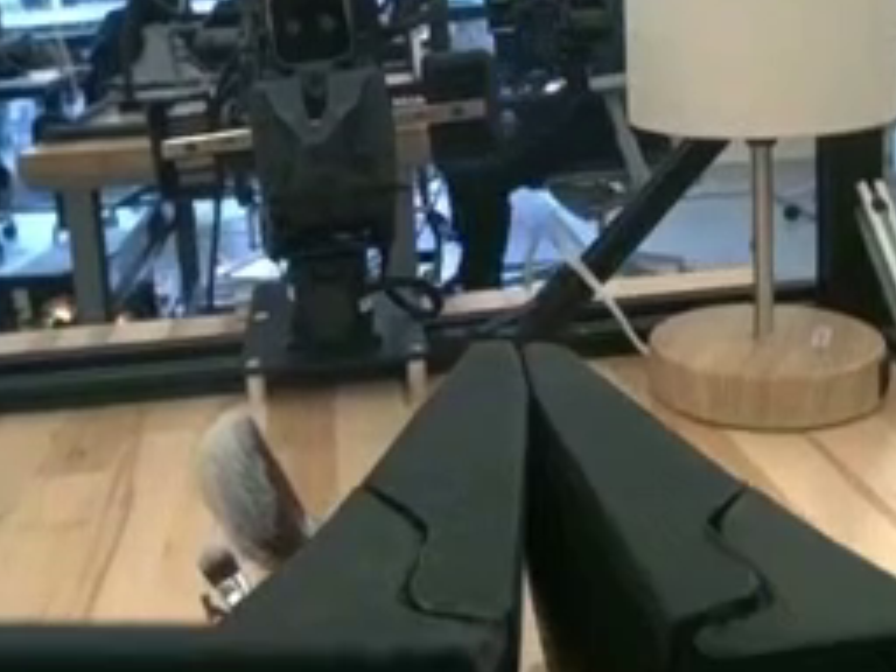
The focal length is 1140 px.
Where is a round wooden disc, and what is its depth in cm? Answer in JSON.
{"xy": [799, 379], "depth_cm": 65.4}
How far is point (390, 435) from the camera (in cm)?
69.6
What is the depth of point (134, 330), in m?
0.92
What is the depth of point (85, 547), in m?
0.58
